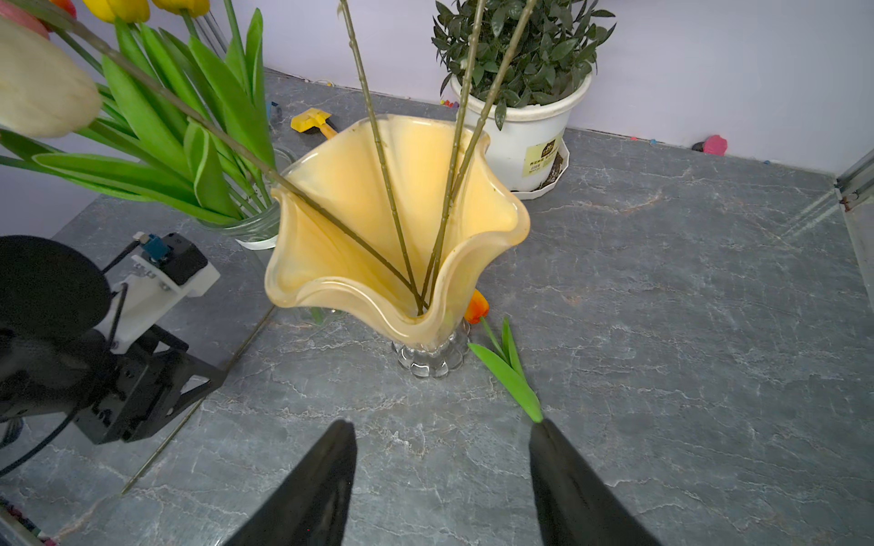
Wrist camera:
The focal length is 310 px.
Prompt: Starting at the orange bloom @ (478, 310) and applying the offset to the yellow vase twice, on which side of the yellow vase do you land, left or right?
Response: left

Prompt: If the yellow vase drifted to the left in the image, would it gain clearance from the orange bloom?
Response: yes

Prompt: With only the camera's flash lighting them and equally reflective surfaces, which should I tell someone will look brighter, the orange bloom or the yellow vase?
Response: the yellow vase

